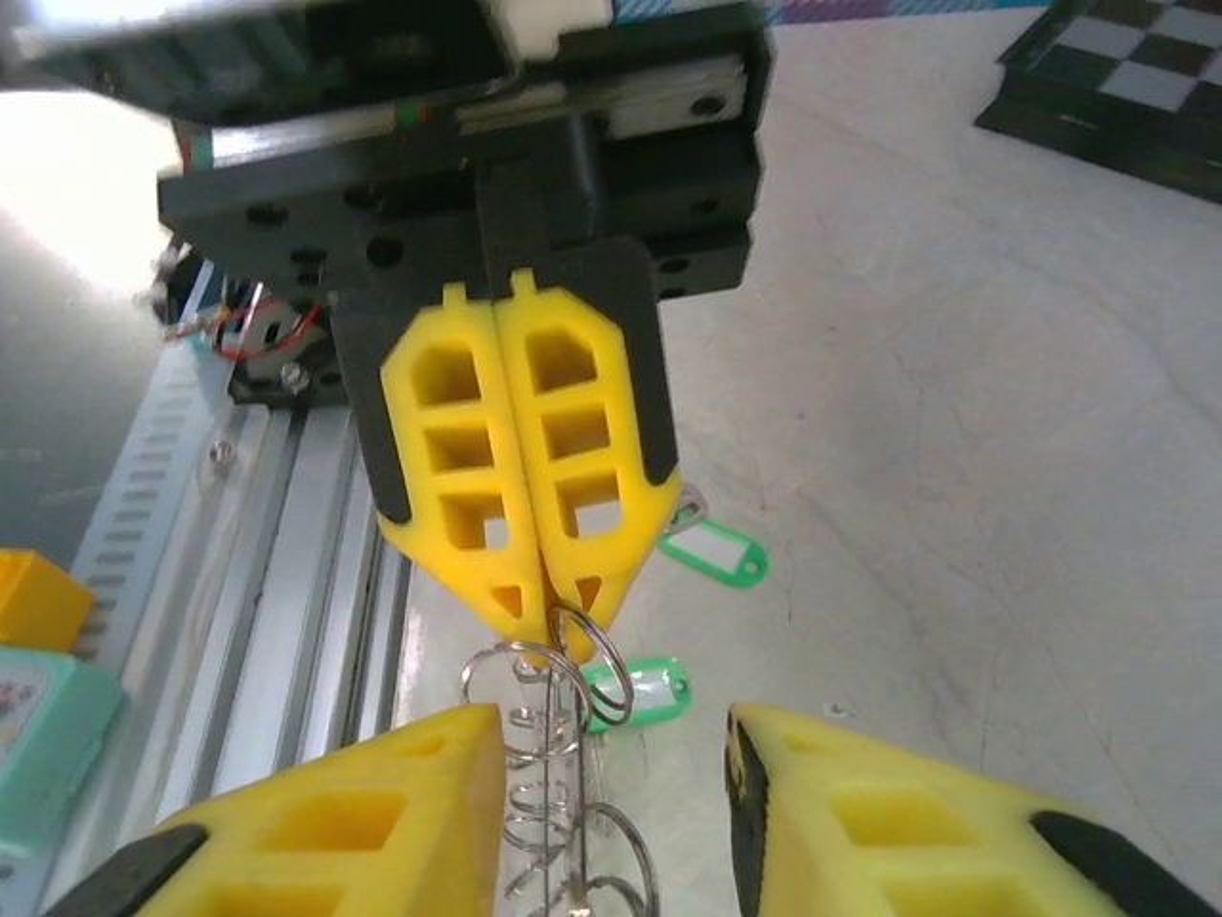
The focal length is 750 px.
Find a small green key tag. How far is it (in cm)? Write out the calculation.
Position in the image: (711, 549)
Edge pixels: (679, 533), (764, 572)
Apparent size = √((764 − 679)² + (572 − 533)²) = 94 px
Physical size ≈ 3.8 cm
Distance from the camera = focal length × physical size ÷ apparent size = 750 × 3.8 ÷ 94 = 30.3 cm
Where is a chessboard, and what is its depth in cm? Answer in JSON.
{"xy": [1114, 81], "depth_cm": 42.3}
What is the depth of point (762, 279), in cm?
40.4
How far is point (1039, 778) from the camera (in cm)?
25.4
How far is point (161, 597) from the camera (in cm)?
31.3
